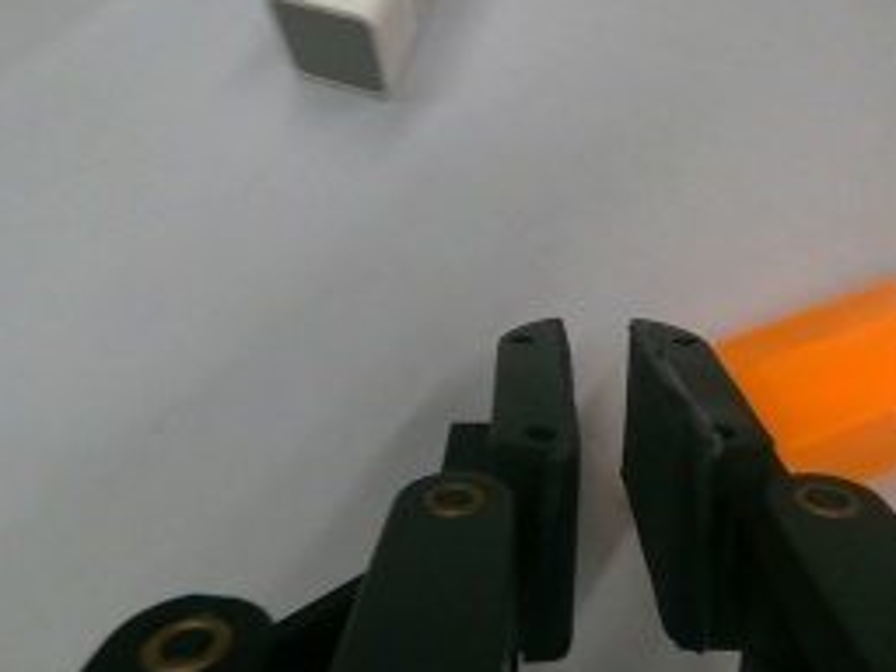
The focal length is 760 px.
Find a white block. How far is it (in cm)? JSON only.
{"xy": [348, 1], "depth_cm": 12.1}
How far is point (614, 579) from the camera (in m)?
0.11
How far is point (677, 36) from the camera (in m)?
0.15
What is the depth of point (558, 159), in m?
0.14
